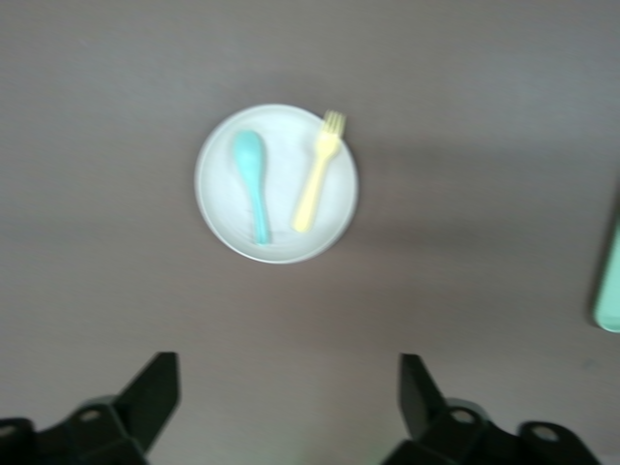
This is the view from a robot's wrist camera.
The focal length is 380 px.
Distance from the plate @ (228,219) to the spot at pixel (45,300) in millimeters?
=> 292 mm
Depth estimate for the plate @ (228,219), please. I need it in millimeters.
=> 492 mm
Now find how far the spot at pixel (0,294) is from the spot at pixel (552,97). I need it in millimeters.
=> 777 mm
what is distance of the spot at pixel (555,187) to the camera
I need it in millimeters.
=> 489 mm
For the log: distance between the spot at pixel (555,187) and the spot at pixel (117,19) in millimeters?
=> 576 mm
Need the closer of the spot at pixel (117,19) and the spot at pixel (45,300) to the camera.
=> The spot at pixel (117,19)
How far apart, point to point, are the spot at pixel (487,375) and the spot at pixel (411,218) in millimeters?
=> 283 mm
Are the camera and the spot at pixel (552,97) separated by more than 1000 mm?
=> No
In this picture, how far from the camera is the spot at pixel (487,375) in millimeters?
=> 571 mm
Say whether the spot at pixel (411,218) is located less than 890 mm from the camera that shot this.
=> Yes
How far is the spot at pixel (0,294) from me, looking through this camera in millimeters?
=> 522 mm
